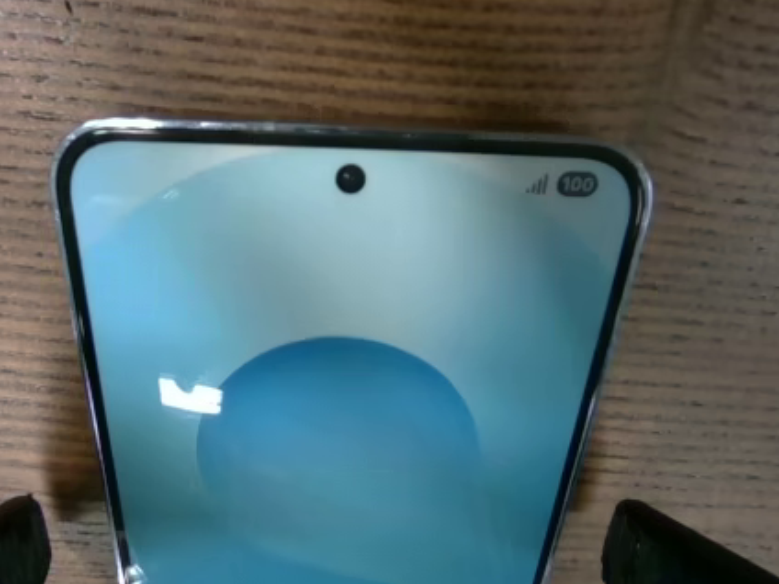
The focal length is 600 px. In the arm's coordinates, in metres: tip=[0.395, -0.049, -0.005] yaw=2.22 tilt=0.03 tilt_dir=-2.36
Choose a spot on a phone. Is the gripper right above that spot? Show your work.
Phone: pixel (348, 287)
Where the gripper would land: (329, 530)
Error right in the picture ≈ 0.002 m
Error up in the picture ≈ 0.042 m
Picture right, in the arm's axes = (cos(yaw), sin(yaw)) = (cos(2.22), sin(2.22)) = (-0.605, 0.797)
Picture up, in the arm's axes = (-sin(yaw), cos(yaw)) = (-0.797, -0.605)
Move = error right × picture right + error up × picture up = 0.002 × (-0.605, 0.797) + 0.042 × (-0.797, -0.605) = (-0.035, -0.024) m
New position = tip + move = (0.395, -0.049) + (-0.035, -0.024) = (0.360, -0.073) m
Length of the move = √((-0.035)² + (-0.024)²) = 0.042 m
Lined up (within 0.02 m)? 0.042 ≥ 0.02, so no
